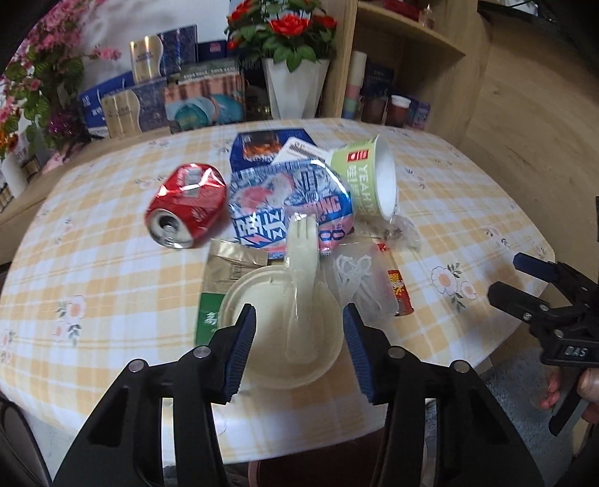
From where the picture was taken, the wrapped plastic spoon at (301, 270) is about 17 centimetres away.
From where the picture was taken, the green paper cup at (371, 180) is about 18 centimetres away.
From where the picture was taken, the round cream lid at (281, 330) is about 16 centimetres away.
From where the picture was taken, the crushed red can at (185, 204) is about 20 centimetres away.
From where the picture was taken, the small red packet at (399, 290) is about 20 centimetres away.
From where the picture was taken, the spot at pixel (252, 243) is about 22 centimetres away.
